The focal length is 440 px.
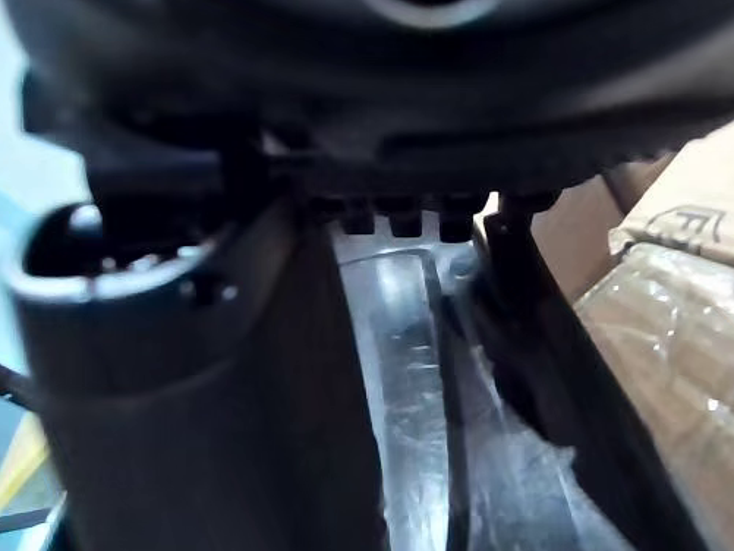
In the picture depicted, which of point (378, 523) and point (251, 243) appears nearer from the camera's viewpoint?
point (251, 243)

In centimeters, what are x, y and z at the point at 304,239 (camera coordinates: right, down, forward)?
(-0.9, -0.5, 6.4)

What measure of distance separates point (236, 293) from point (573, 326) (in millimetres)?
65

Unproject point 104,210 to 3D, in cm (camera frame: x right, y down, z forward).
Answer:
(-3.4, -0.9, 6.0)

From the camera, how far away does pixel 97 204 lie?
0.060 metres

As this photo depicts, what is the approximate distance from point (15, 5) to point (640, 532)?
0.111 meters

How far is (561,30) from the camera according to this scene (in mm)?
48

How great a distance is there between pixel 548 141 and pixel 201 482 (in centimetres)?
6.4

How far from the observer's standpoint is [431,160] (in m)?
0.061

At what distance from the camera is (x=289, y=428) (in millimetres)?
62

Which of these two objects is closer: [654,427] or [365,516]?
[365,516]

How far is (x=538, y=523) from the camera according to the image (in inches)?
3.78

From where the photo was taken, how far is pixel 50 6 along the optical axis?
49 mm

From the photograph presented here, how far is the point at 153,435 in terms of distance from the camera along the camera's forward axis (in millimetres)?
56

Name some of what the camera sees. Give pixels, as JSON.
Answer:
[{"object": "glossy wrapped housing", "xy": [412, 392]}]

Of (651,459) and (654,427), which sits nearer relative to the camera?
(651,459)

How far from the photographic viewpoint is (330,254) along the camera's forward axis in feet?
0.236
